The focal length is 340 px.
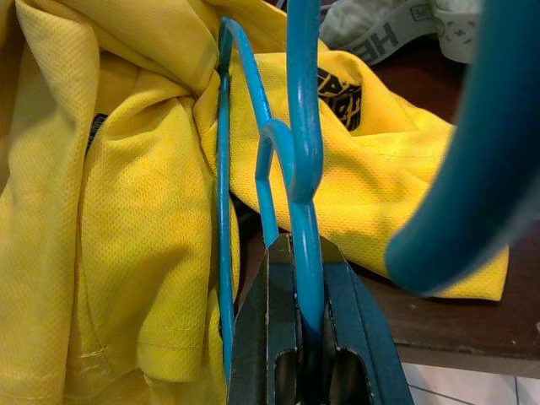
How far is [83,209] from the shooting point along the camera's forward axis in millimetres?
121

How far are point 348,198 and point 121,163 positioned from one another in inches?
3.76

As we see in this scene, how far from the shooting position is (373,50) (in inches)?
10.25

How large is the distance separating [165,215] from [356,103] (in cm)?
12.1

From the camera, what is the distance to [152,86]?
0.520ft

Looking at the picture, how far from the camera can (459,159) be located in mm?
59

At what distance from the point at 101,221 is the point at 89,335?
0.040m

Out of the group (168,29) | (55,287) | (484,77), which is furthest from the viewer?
(168,29)

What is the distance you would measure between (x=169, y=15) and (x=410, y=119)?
5.15 inches

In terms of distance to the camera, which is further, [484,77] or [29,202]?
[29,202]

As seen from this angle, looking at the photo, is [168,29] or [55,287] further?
[168,29]

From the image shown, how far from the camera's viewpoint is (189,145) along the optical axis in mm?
159

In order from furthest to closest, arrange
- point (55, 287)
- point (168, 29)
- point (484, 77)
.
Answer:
point (168, 29)
point (55, 287)
point (484, 77)

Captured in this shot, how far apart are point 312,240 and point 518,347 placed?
0.340 ft

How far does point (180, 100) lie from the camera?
17.2cm

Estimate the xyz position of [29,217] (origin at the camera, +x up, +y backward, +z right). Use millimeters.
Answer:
(-6, -119, -84)

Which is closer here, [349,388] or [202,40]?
[349,388]

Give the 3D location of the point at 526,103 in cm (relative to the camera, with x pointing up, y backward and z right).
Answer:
(1.4, -4.8, 3.6)

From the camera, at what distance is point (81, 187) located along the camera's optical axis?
0.403 feet

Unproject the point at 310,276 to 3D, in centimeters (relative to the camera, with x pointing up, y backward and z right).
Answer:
(-1.7, -7.3, 0.9)

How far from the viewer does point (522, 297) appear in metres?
0.132

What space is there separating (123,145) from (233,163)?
2.09 inches

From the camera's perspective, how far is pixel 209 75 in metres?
0.184
